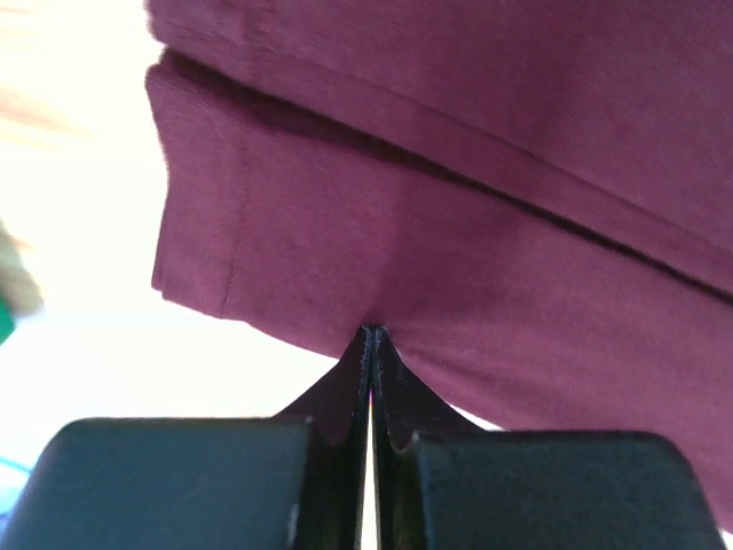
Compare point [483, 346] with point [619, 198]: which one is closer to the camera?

point [619, 198]

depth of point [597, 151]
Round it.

approximately 4 inches

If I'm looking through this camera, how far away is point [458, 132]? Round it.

approximately 4 inches

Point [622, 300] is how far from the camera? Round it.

approximately 5 inches

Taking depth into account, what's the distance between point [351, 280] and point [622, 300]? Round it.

approximately 3 inches

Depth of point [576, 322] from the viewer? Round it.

approximately 5 inches

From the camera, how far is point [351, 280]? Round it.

approximately 5 inches

